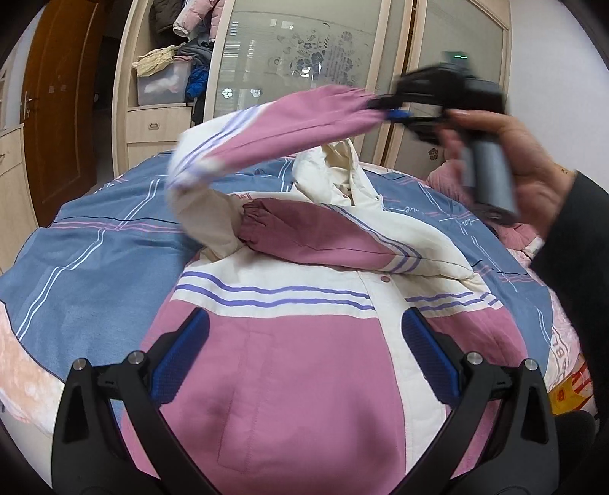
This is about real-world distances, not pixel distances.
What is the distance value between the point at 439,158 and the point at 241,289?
1.49 m

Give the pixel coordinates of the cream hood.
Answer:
[335,171]

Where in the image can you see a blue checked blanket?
(95, 267)

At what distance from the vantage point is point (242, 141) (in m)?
0.23

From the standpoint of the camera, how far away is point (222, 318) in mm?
216

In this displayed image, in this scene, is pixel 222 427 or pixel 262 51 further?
pixel 262 51

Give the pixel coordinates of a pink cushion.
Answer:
(453,183)

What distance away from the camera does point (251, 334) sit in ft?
0.69

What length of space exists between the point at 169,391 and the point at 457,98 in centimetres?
30.3

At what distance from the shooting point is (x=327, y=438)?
14.1 cm

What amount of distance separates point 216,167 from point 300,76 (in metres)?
1.03

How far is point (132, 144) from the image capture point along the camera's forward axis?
1.02m

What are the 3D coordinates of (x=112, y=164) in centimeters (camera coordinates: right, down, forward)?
(-115.9, -47.0, 100.0)

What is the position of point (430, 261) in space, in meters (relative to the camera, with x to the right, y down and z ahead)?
(0.217, 0.033, 0.363)

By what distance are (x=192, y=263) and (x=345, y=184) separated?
0.46m

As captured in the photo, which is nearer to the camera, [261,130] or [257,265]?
[261,130]

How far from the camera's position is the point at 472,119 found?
0.16 m

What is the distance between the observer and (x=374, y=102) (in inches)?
10.04

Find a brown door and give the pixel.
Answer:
(65, 95)

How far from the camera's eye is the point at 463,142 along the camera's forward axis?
166 millimetres

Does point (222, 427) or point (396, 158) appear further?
point (396, 158)
